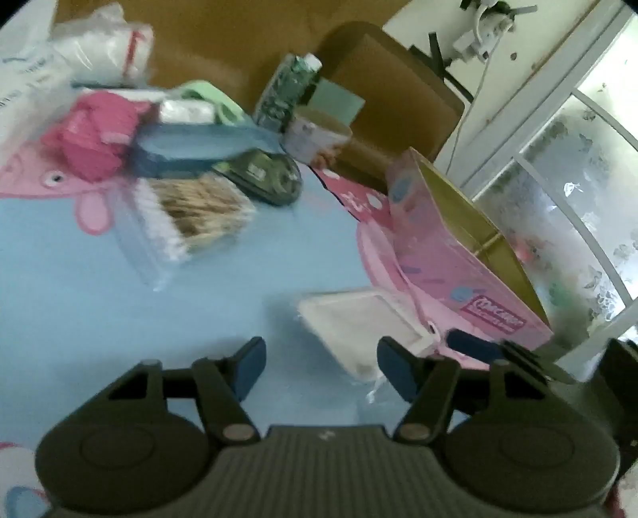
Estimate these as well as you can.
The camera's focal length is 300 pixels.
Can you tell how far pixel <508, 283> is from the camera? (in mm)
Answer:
Roughly 496 millimetres from the viewpoint.
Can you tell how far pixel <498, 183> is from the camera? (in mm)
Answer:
Roughly 643 millimetres from the viewpoint.
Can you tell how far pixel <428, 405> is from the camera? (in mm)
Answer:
Roughly 66 millimetres from the viewpoint.
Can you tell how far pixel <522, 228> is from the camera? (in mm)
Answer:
Roughly 584 millimetres from the viewpoint.
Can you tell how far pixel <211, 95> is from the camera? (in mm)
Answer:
Roughly 216 millimetres from the viewpoint.
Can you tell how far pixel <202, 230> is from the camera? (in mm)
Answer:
Roughly 154 millimetres from the viewpoint.
